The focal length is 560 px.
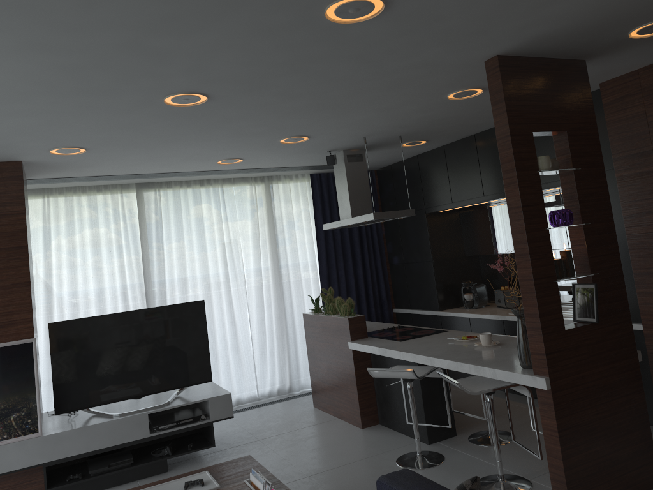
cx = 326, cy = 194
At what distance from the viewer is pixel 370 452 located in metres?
4.36

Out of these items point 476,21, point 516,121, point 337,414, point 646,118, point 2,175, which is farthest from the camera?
point 337,414

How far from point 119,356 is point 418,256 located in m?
3.49

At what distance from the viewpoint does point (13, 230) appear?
4247 mm

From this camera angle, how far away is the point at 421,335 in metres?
4.84

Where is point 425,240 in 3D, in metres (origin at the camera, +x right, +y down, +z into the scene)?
(1.14, 0.53, 6.47)

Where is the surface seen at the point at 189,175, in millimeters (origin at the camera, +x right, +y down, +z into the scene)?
(-1451, -200, 5947)

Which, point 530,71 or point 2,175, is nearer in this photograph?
point 530,71

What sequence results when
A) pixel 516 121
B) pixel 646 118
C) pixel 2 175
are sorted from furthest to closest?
pixel 2 175 > pixel 646 118 > pixel 516 121

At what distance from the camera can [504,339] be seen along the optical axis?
4.22 m

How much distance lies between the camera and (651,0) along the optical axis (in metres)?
2.67

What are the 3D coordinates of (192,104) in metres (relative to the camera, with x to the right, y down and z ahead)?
(-0.81, -0.55, 3.41)

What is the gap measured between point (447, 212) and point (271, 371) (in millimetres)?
2744

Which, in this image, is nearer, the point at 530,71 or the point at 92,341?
the point at 530,71

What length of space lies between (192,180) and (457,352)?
12.0ft

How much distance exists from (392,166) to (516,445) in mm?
3638

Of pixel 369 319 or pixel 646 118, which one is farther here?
pixel 369 319

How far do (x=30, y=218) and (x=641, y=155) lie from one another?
17.9 ft

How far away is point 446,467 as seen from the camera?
3885 millimetres

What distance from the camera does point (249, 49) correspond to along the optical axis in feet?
8.71

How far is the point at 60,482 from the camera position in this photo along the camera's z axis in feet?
13.7

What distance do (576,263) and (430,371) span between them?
1.31 metres

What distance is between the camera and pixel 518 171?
3131mm
